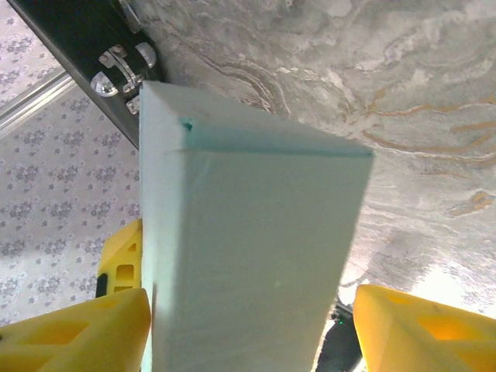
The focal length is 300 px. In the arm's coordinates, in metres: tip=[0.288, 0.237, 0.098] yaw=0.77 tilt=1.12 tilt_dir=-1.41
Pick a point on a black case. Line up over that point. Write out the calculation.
Black case: pixel (95, 38)
Going straight down, the gripper lands at: (423, 138)
Gap right in the picture ≈ -0.237 m
Gap up in the picture ≈ -0.104 m (as if seen from straight overhead; perspective puts the point's pixel above the landing spot)
Picture right, in the arm's axes = (cos(yaw), sin(yaw)) = (cos(0.77), sin(0.77)) = (0.718, 0.696)
Picture up, in the arm's axes = (-sin(yaw), cos(yaw)) = (-0.696, 0.718)
Move = gap right × picture right + gap up × picture up = -0.237 × (0.718, 0.696) + (-0.104) × (-0.696, 0.718) = (-0.098, -0.240) m
Goal = tip + move = (0.288, 0.237) + (-0.098, -0.240) = (0.190, -0.003) m
Length of the move = √((-0.098)² + (-0.240)²) = 0.259 m
Already lined up (within 0.02 m)? 0.259 ≥ 0.02, so no
